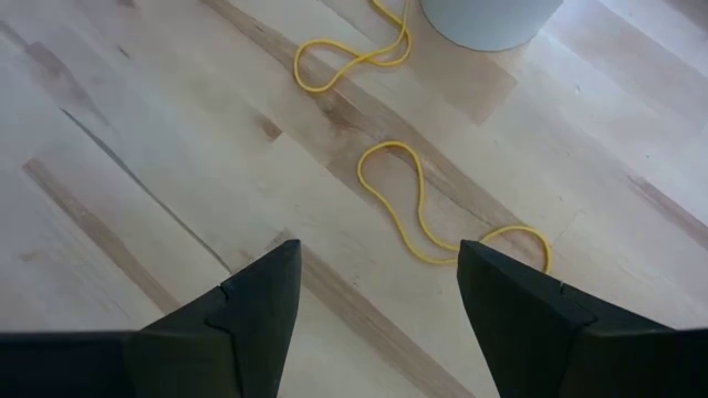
Query: Can you tell me the distance from the gripper's fingers to the white pot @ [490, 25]?
Options: 68 cm | 18 cm | 35 cm | 9 cm
Result: 18 cm
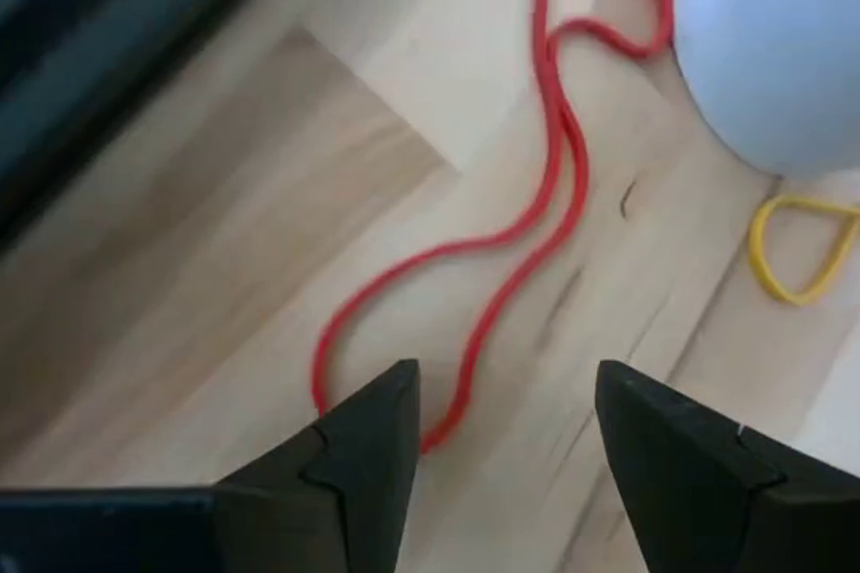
Query: Can you tell me the distance from the gripper's fingers to the white plant pot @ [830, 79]?
Options: 58 cm | 18 cm | 10 cm | 32 cm
Result: 10 cm
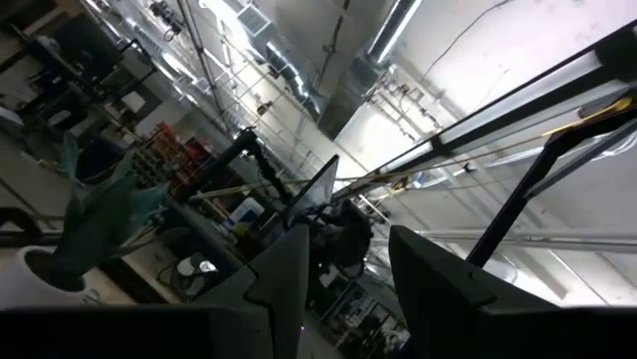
Query: Can you tell me the distance from the gripper's fingers to the white plant pot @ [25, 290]?
Options: 44 cm | 14 cm | 25 cm
Result: 44 cm
